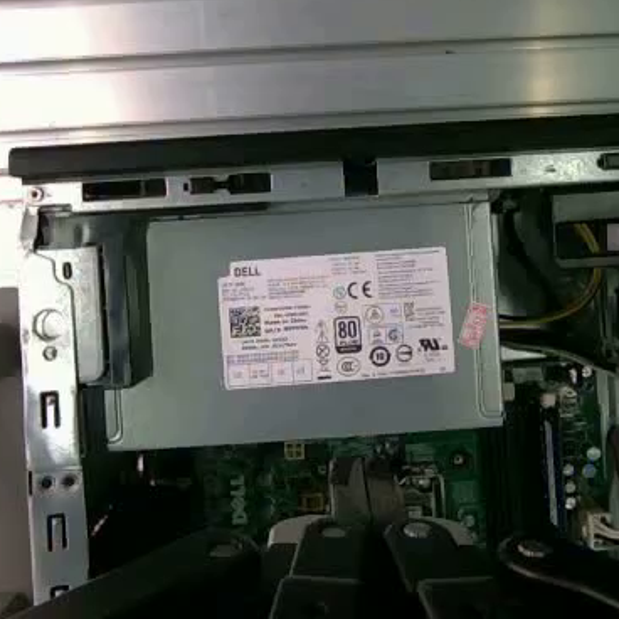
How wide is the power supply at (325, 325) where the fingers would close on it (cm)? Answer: The width across the power supply at (325, 325) works out to 7.8 centimetres.
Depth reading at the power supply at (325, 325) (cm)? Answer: From where the picture was taken, the power supply at (325, 325) is about 22.4 centimetres away.
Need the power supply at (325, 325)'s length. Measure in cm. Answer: Based on the photo, the length of the power supply at (325, 325) is estimated at 11.5 centimetres.
